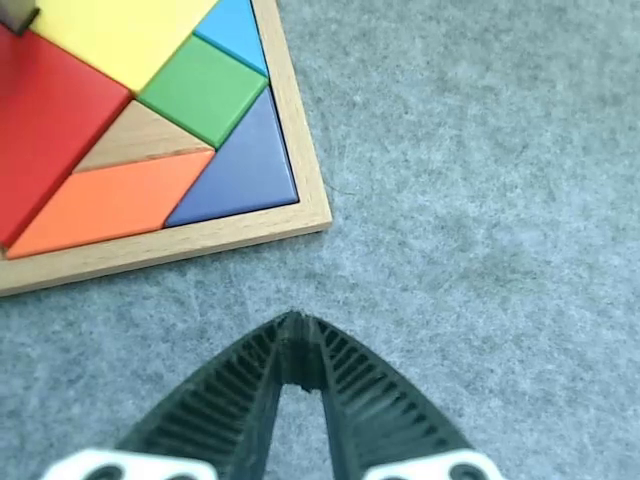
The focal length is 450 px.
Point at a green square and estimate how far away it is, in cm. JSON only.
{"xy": [205, 90], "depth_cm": 17.2}
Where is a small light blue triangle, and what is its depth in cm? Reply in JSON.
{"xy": [235, 30], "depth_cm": 18.1}
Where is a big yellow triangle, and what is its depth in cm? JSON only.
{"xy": [121, 34], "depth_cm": 17.7}
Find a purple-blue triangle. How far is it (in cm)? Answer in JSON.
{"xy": [245, 165], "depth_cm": 16.8}
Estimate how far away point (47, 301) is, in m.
0.156
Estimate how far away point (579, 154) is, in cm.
20.1
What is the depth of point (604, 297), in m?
0.186
